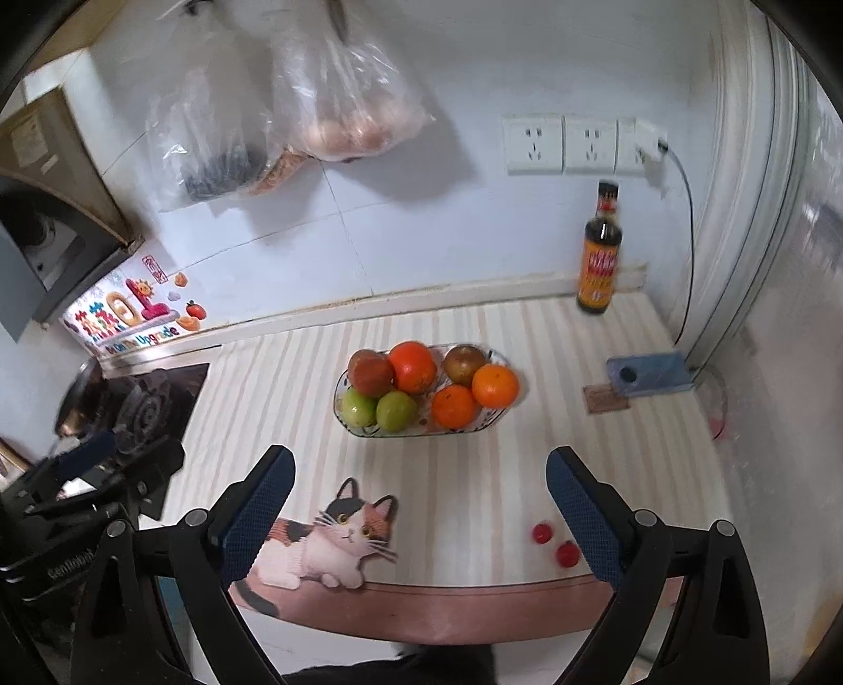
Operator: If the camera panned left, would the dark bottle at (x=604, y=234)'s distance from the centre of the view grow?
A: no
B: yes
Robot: B
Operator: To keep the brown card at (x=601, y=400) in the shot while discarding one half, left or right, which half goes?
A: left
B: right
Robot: A
